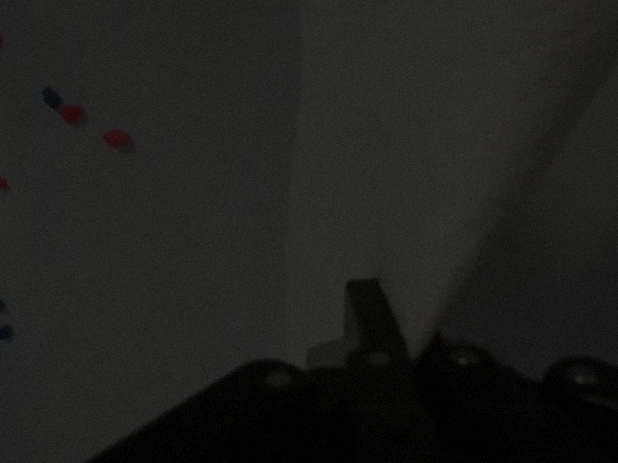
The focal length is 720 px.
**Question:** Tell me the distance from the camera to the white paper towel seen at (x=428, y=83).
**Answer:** Around 5.9 inches.

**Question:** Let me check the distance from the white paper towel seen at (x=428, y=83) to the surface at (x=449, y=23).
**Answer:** Around 0.5 inches.

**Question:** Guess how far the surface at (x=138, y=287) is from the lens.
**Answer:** Around 10.2 inches.

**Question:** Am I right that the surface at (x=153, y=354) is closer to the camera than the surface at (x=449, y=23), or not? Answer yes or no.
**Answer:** No.

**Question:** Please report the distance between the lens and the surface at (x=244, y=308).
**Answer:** Around 10.6 inches.

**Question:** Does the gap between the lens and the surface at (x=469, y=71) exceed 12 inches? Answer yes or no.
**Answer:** No.

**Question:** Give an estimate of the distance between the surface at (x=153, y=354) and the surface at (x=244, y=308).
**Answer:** Around 1.6 inches.

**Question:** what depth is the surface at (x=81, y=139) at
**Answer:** Around 9.3 inches.

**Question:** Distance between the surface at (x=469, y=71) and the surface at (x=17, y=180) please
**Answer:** Around 6.4 inches.

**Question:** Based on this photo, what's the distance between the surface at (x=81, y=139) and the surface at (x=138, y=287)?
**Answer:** Around 2.3 inches.

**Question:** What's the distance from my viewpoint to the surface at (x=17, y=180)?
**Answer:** Around 9.4 inches.

